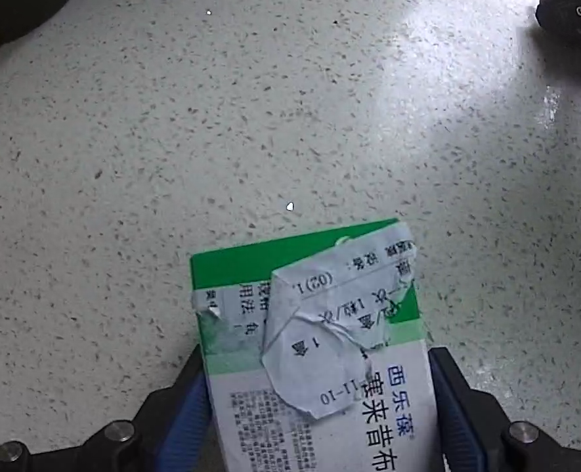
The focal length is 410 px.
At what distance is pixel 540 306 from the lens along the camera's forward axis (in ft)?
0.480

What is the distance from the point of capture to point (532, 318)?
145 mm

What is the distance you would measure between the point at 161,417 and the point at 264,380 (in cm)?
2.9

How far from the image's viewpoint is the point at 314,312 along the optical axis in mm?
104

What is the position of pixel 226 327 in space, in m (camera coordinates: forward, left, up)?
(0.104, 0.017, -0.024)

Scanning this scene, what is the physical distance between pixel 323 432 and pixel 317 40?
178 millimetres

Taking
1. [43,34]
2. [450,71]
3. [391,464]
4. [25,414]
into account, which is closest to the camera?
[391,464]

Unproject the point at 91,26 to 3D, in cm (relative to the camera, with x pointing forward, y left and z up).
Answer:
(20.2, 12.5, 13.0)

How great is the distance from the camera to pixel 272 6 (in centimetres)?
19.7

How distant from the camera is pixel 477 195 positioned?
16.2 cm

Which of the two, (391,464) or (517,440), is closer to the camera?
(517,440)

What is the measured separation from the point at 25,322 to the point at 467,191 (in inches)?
8.23

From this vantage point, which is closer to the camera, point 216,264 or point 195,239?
point 216,264

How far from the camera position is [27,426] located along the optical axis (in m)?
0.138

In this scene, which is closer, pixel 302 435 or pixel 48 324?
pixel 302 435

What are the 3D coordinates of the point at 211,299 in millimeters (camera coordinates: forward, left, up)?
(105, 21, -17)

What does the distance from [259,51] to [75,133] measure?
0.336ft

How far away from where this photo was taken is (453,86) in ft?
0.583

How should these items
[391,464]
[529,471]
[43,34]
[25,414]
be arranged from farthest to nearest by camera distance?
[43,34] → [25,414] → [391,464] → [529,471]

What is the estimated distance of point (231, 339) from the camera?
0.103 metres

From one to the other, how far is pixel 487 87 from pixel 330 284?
0.146m

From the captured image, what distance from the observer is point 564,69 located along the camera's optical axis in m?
0.184

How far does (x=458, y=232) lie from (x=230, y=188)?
98 millimetres
